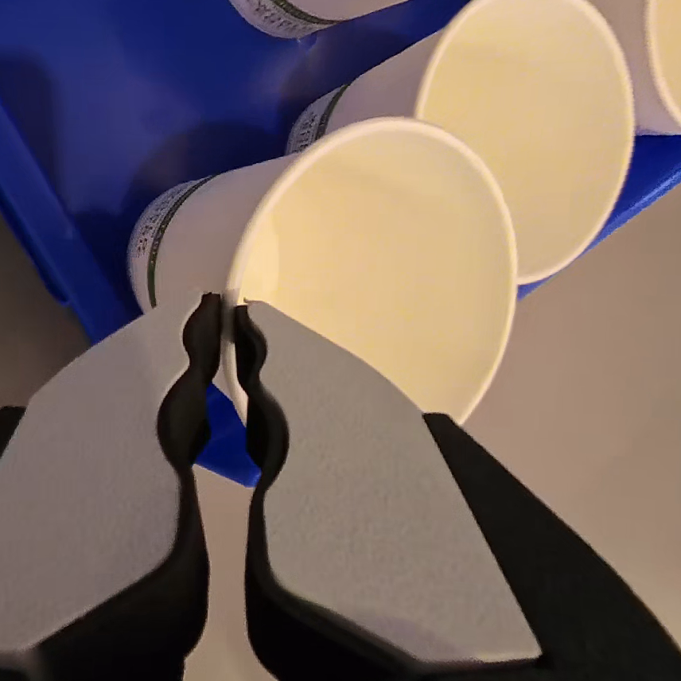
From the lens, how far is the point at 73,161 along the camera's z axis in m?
0.238

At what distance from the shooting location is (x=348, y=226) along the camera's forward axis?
0.612 ft

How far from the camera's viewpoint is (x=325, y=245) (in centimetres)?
19.1

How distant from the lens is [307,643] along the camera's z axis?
6.8 cm
